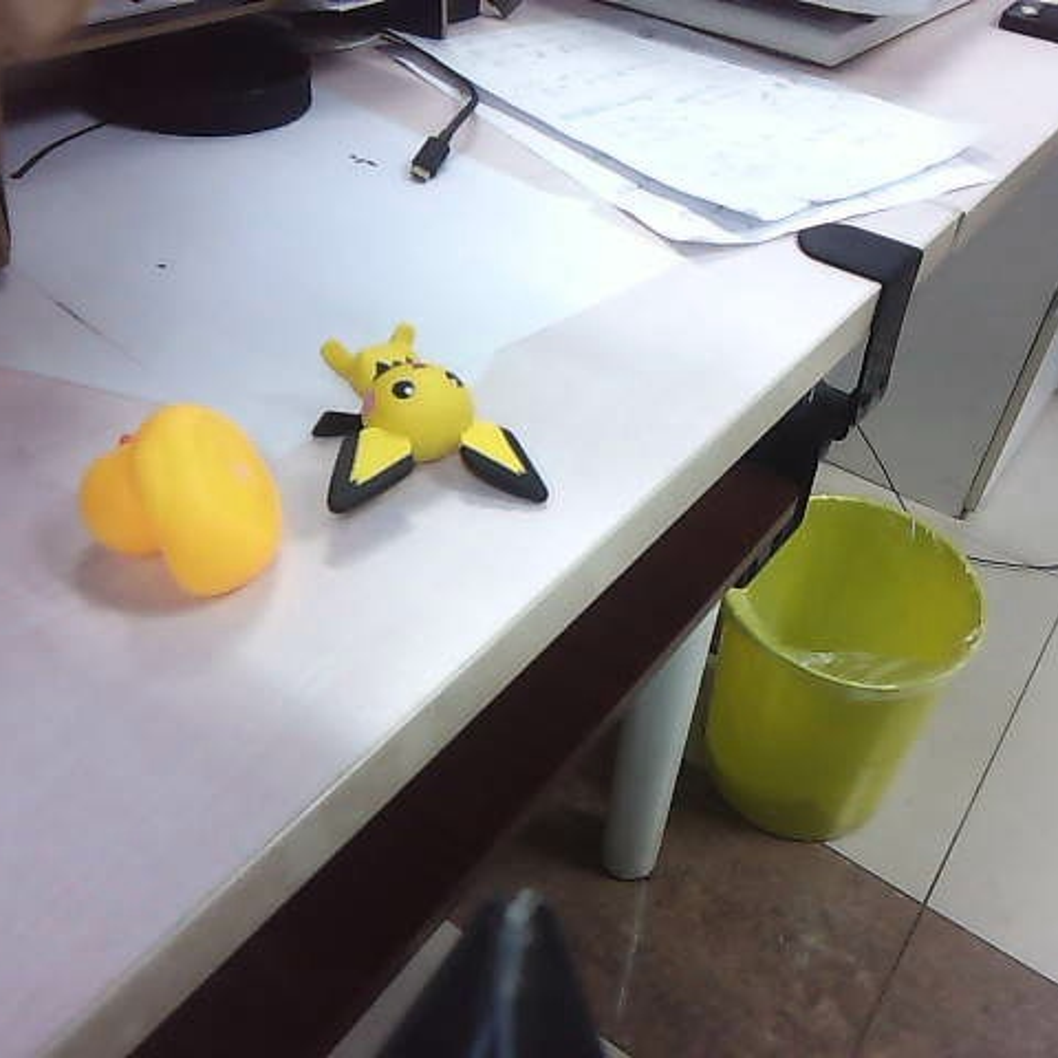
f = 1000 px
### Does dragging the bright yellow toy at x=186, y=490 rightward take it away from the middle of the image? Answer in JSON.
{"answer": "no"}

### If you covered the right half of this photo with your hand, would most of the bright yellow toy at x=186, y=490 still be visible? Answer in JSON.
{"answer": "yes"}

